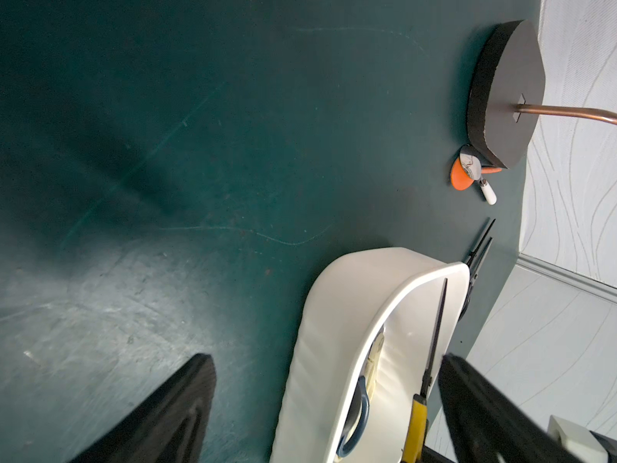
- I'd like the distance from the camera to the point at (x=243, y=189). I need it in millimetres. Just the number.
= 136
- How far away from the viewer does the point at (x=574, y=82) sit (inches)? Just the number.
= 13.2
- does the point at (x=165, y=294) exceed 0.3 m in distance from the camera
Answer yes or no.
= no
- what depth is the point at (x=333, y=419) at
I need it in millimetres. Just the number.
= 153
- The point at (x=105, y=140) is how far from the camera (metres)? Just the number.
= 0.098
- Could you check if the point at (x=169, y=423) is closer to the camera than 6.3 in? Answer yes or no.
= yes
